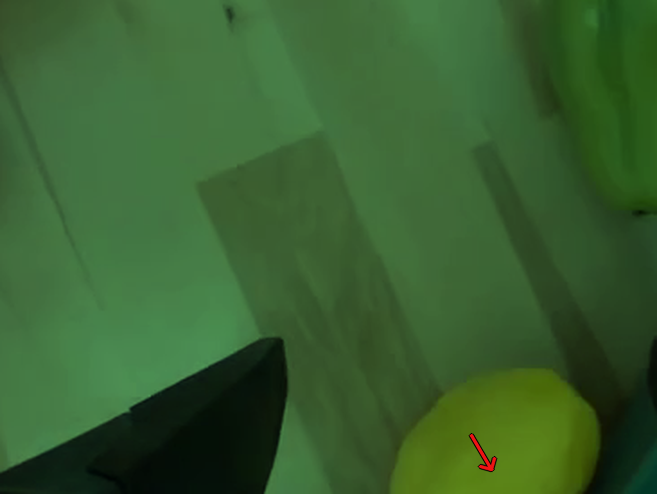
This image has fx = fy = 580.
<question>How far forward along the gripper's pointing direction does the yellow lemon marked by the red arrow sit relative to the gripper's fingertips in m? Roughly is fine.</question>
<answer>I'd say 0.03 metres.</answer>
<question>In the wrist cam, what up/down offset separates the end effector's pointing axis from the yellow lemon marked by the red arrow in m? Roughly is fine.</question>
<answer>Looks like 0.05 metres down.</answer>
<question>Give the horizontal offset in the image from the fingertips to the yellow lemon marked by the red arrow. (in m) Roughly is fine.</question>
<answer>For the yellow lemon marked by the red arrow: 0.01 metres to the right.</answer>
